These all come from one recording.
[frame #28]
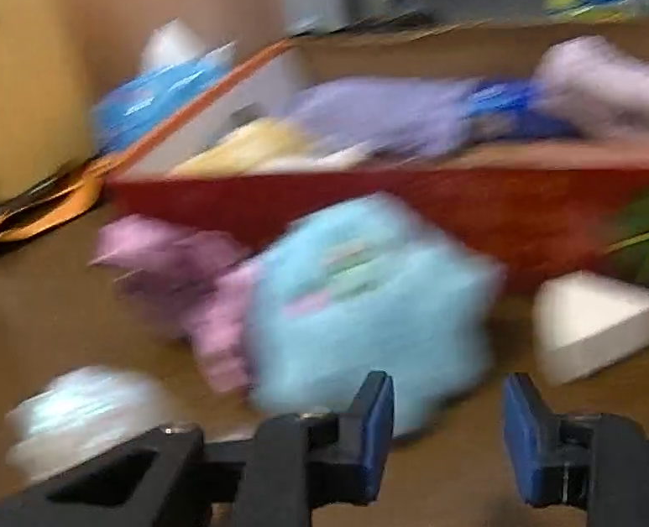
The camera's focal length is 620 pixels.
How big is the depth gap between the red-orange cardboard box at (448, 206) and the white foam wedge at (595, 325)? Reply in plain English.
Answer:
How much farther the red-orange cardboard box at (448, 206) is than the white foam wedge at (595, 325) from the camera: 3.4 centimeters.
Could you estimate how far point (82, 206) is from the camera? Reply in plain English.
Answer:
The distance from the camera to point (82, 206) is 47.3 centimeters.
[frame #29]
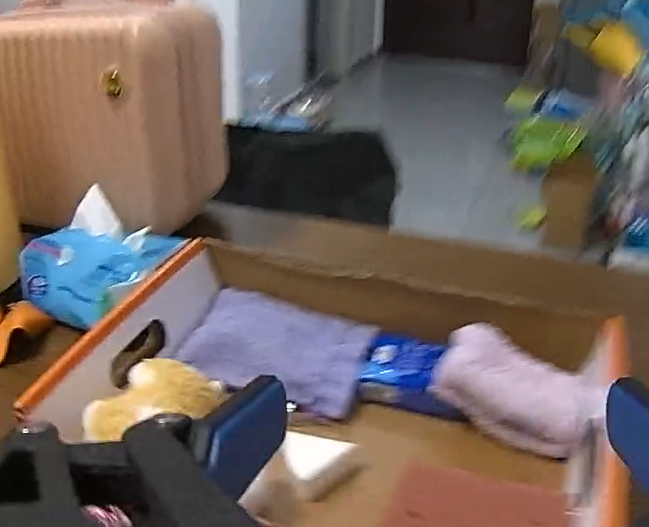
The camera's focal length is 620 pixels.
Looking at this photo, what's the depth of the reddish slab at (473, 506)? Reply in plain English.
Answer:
The reddish slab at (473, 506) has a depth from the camera of 30.7 centimeters.
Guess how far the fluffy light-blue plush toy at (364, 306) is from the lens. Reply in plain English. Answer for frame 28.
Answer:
Looking through the camera, the fluffy light-blue plush toy at (364, 306) is about 21.8 centimeters away.
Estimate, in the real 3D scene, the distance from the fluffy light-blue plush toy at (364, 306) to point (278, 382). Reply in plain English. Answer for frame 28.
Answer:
The real-world distance between the fluffy light-blue plush toy at (364, 306) and point (278, 382) is approximately 4.2 centimeters.
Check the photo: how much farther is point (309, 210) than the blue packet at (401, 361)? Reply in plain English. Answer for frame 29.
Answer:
The extra depth of point (309, 210) over the blue packet at (401, 361) is 85.9 centimeters.
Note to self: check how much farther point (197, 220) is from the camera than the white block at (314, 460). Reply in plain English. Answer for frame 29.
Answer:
How much farther point (197, 220) is than the white block at (314, 460) from the camera: 32.1 centimeters.
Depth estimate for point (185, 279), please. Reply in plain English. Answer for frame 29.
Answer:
Point (185, 279) appears at a camera distance of 47.4 centimeters.
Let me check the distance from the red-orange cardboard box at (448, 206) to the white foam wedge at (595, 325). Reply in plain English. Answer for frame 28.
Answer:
The straight-line distance between the red-orange cardboard box at (448, 206) and the white foam wedge at (595, 325) is 7.6 centimeters.
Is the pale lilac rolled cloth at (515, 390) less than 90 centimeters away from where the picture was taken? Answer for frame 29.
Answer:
Yep.
